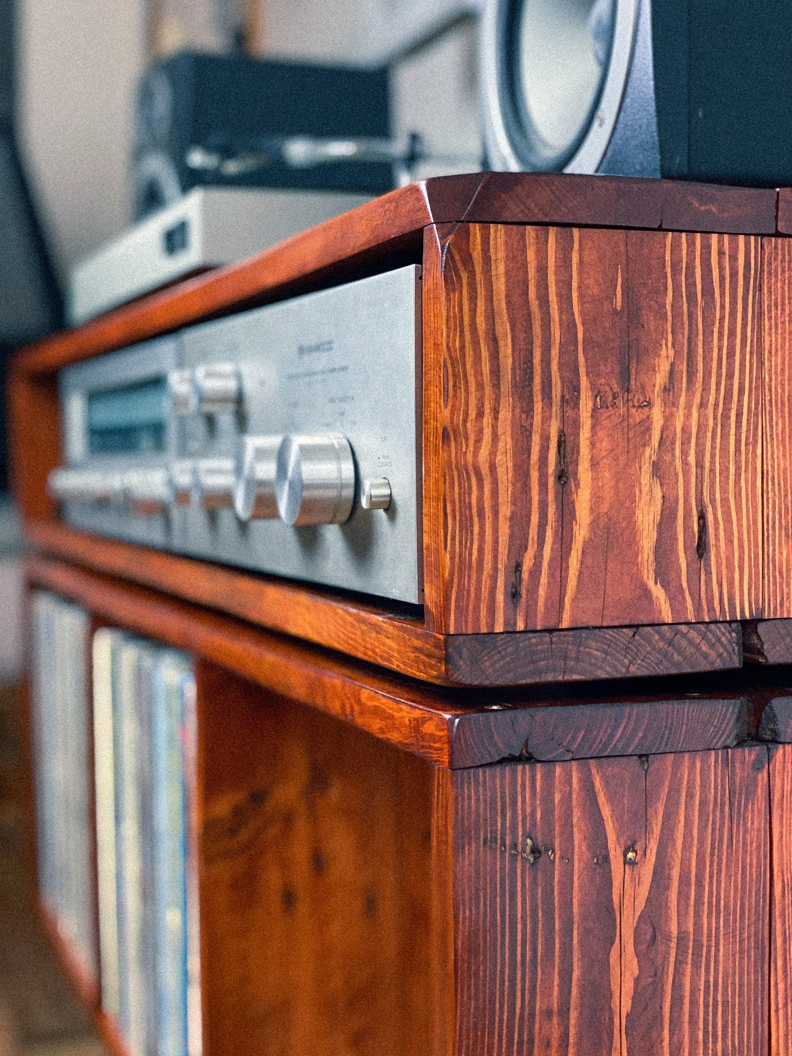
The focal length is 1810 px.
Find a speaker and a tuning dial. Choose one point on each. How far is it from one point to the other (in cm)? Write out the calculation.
Speaker: at (250, 126), depth: about 152.2 cm
Tuning dial: at (315, 479), depth: about 93.0 cm
Difference in the image plane: about 32.3 cm
Depth difference = 152.2 - 93.0 = 59.2 cm
Total distance = sqrt(difference in the image plane^2 + depth difference^2) = sqrt(32.3^2 + 59.2^2) = 67.4 cm
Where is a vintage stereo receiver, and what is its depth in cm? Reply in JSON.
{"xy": [261, 440], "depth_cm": 101.0}
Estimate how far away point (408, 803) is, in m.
1.286
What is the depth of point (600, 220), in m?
0.830
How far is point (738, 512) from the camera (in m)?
0.853
